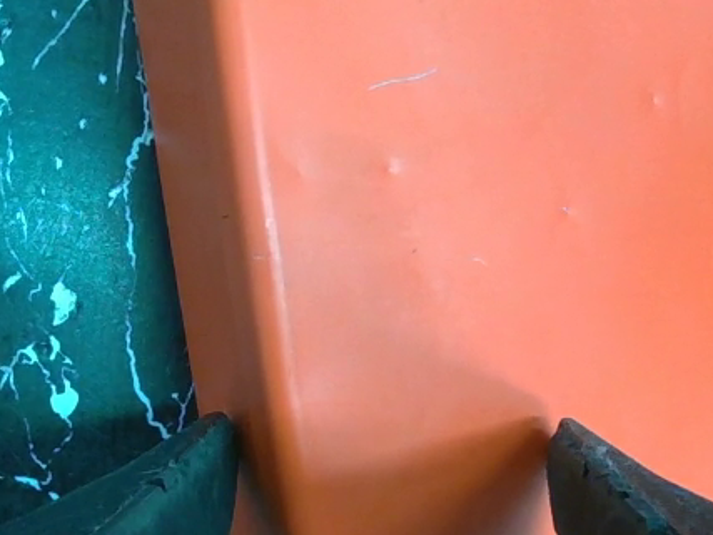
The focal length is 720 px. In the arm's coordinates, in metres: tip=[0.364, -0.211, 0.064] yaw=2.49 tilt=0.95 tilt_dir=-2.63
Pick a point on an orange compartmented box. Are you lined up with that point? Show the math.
Orange compartmented box: at (515, 224)
Where the gripper would land, going straight down: (390, 433)
Offset right in the picture ≈ 0.017 m
Offset up in the picture ≈ 0.042 m
Picture right, in the arm's axes = (cos(yaw), sin(yaw)) = (cos(2.49), sin(2.49)) = (-0.795, 0.606)
Picture up, in the arm's axes = (-sin(yaw), cos(yaw)) = (-0.606, -0.795)
Move = offset right × picture right + offset up × picture up = 0.017 × (-0.795, 0.606) + 0.042 × (-0.606, -0.795) = (-0.039, -0.023) m
Goal = tip + move = (0.364, -0.211) + (-0.039, -0.023) = (0.325, -0.234) m
Length of the move = √((-0.039)² + (-0.023)²) = 0.045 m
Lined up (within 0.02 m)? 0.045 ≥ 0.02, so no
